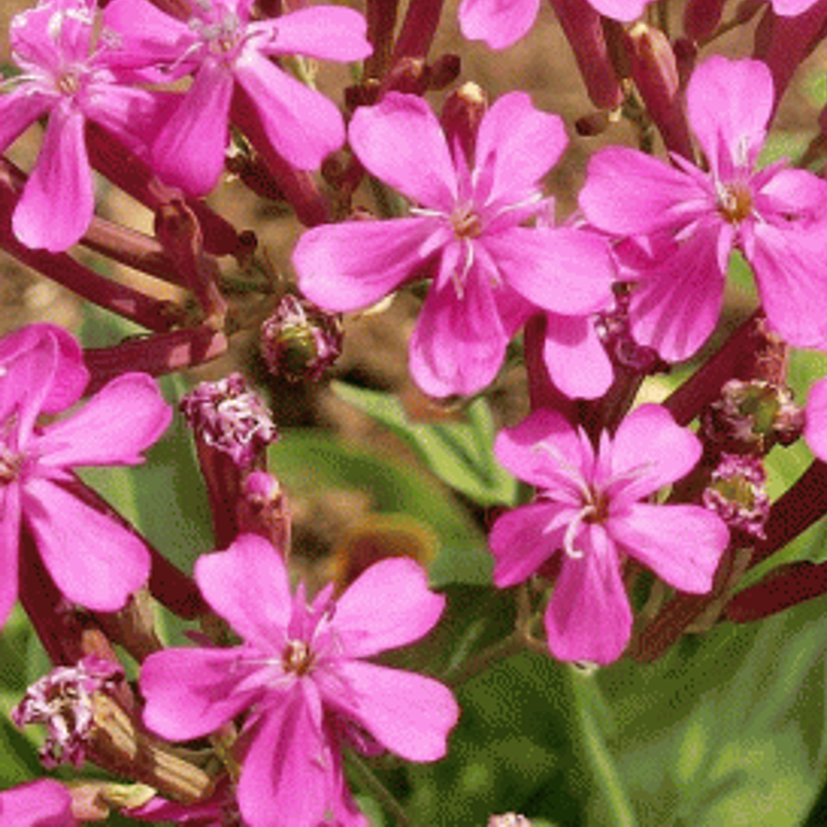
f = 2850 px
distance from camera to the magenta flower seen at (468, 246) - 141 mm.
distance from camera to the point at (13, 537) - 138 mm.
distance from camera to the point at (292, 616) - 138 mm.
